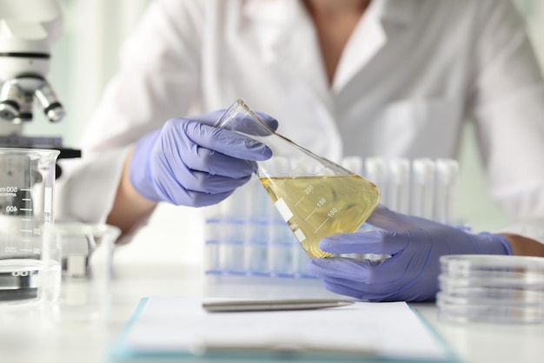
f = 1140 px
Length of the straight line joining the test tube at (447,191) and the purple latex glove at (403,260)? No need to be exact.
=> about 185 millimetres
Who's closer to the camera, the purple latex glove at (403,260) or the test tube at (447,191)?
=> the purple latex glove
